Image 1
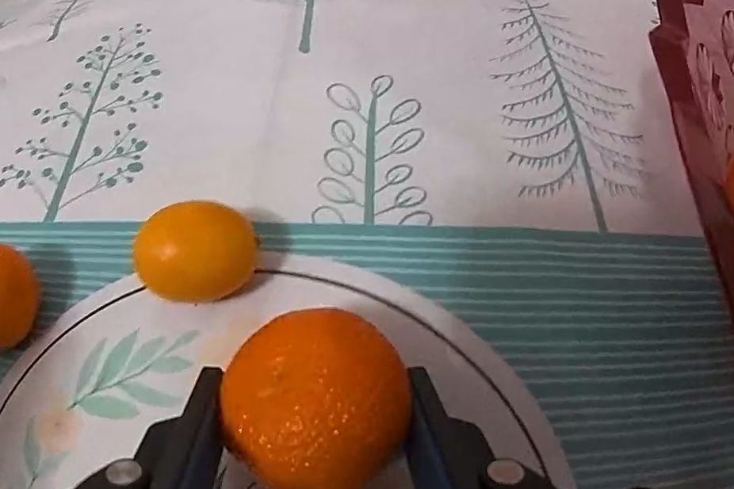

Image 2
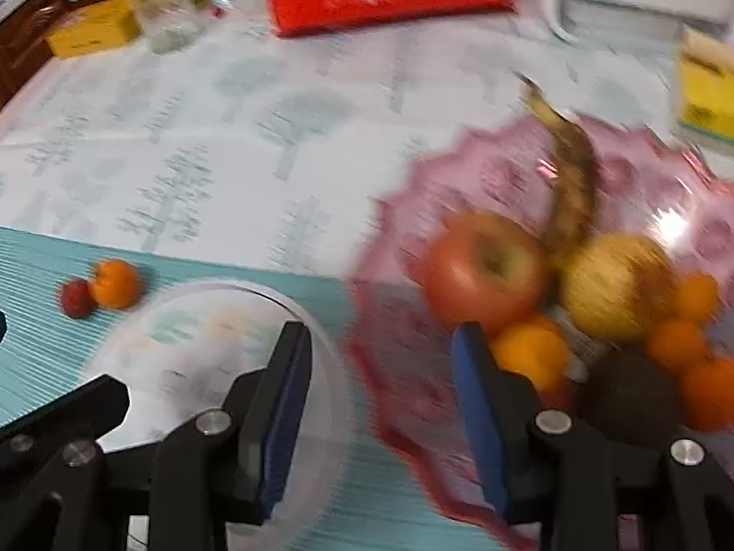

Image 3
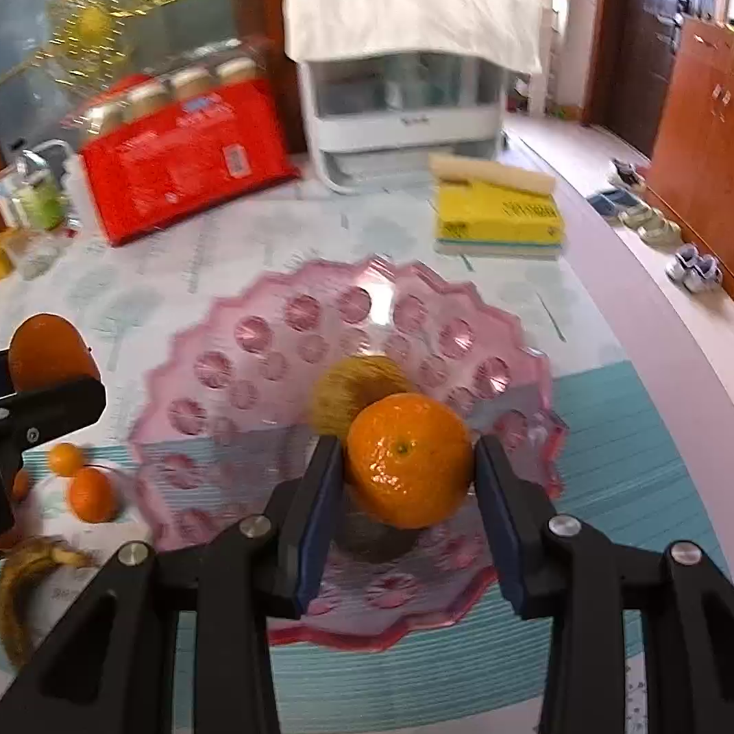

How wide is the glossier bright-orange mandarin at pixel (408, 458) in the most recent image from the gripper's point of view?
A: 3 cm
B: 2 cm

A: 3 cm

